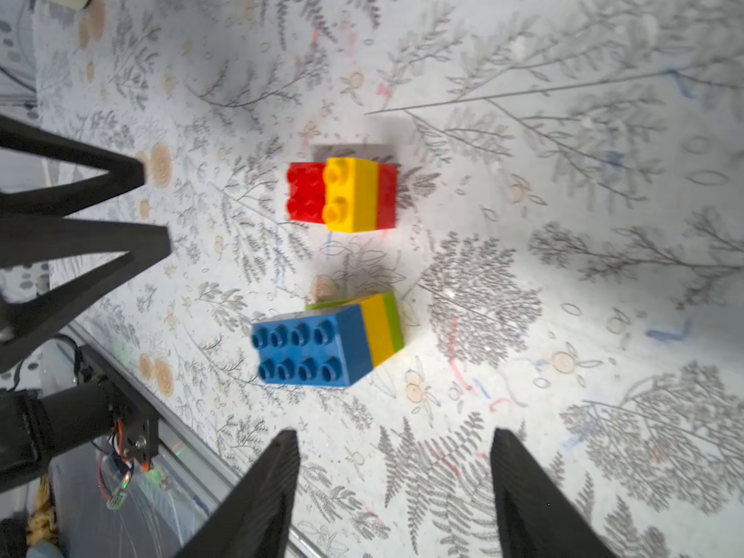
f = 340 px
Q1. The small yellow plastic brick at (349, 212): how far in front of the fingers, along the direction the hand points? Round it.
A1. 8 centimeters

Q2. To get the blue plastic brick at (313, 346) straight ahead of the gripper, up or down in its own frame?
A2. down

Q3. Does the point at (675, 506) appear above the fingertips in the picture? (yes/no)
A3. no

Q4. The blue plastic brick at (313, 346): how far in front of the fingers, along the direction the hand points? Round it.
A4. 6 centimeters

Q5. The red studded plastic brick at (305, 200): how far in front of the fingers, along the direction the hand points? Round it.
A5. 12 centimeters

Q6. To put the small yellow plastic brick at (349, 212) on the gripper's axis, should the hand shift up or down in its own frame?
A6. up

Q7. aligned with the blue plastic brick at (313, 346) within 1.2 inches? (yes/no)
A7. no

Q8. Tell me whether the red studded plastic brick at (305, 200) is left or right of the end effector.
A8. left

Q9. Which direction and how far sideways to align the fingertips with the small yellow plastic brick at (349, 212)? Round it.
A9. 2 centimeters to the left

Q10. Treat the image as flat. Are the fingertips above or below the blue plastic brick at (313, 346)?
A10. below

